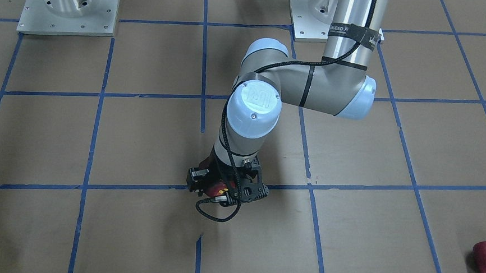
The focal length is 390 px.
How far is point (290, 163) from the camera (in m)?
0.895
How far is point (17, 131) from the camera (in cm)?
90.2
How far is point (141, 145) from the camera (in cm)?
90.0
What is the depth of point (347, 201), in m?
0.854
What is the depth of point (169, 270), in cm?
76.5
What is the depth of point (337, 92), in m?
0.621
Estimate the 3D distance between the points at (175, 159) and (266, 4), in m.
0.552
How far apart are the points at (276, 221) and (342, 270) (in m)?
0.158
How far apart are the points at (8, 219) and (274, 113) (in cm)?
60.7
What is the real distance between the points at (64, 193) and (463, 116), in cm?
96.5
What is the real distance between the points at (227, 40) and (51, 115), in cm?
48.5
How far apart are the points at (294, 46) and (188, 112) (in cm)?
35.8
